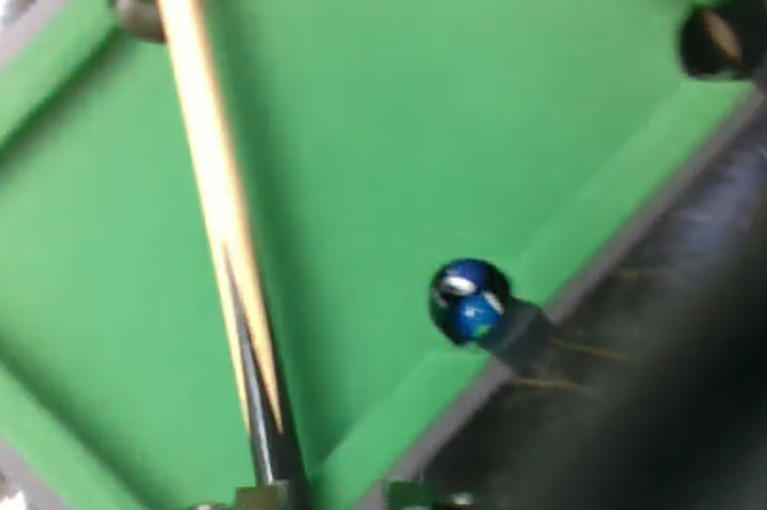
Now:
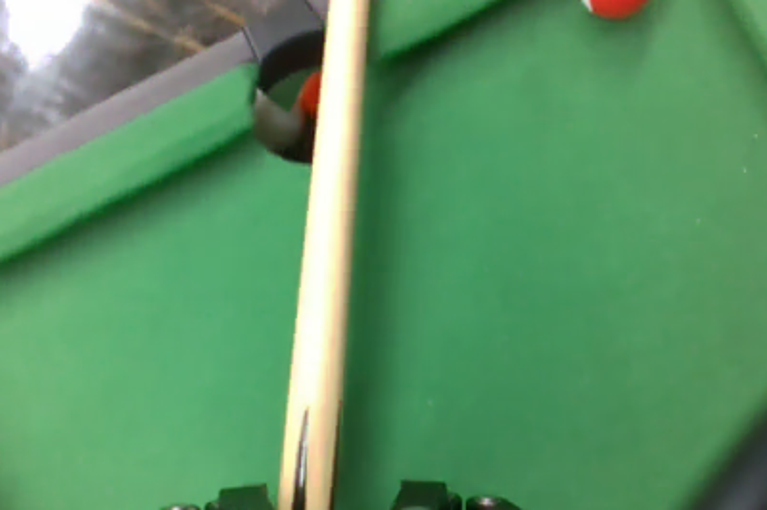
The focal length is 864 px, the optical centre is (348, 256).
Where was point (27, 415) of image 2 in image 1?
[26, 290]
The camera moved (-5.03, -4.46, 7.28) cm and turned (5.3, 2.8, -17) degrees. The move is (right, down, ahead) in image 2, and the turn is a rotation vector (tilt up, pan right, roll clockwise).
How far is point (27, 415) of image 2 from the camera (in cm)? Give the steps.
Same point in image 1: (26, 290)
Lens distortion: small
With the camera's turn undone = (26, 290) rotated by (-5.3, -2.8, 17) degrees = (-31, 266)
Parallax in y = 266 - 415 = -149 px
Pixels from centre = 266 - 256 = 10 px
Depth = (focal length × move down - pixels from centre × move ahead) / parallax = (864 × (-4.46) - 10 × 7.28) / (-149) = (-3853.44 - 72.8) / (-149) = -3926.24 / (-149) = 26.4 cm
